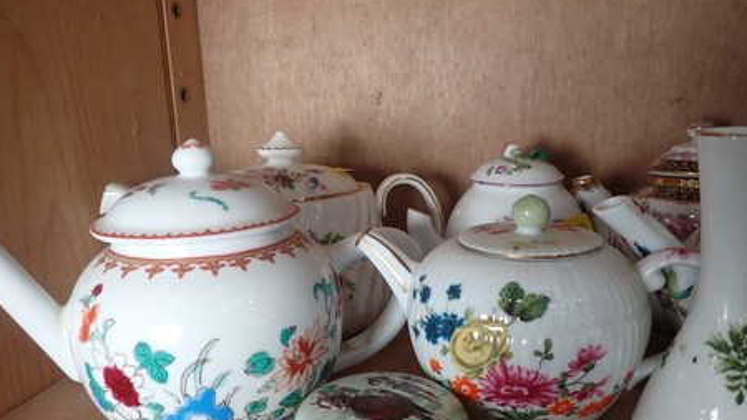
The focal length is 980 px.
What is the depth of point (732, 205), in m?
0.290
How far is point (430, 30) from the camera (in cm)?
45.8
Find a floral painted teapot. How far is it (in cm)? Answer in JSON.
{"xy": [525, 321], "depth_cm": 30.5}
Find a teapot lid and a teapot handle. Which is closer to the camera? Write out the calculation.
Teapot lid: at (193, 203), depth ≈ 31.1 cm
Teapot handle: at (389, 312), depth ≈ 37.3 cm
Depths: 31.1 < 37.3
Closer to the camera: teapot lid
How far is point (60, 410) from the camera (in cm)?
36.6
